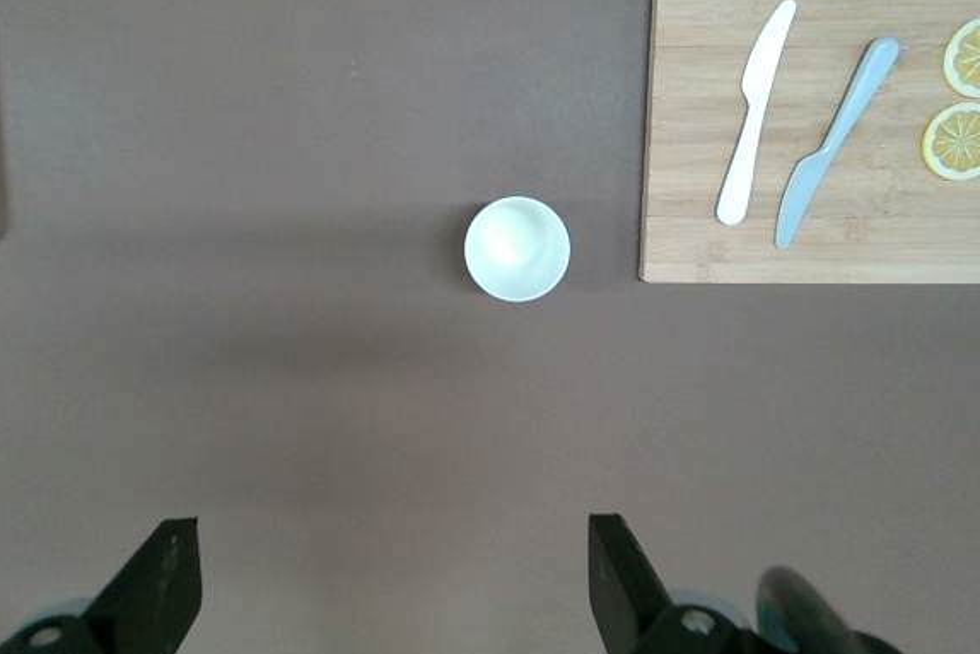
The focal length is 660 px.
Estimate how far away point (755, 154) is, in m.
0.526
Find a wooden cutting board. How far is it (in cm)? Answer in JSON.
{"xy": [886, 222], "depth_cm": 53.1}
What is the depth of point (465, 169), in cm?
55.2
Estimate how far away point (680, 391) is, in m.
0.578
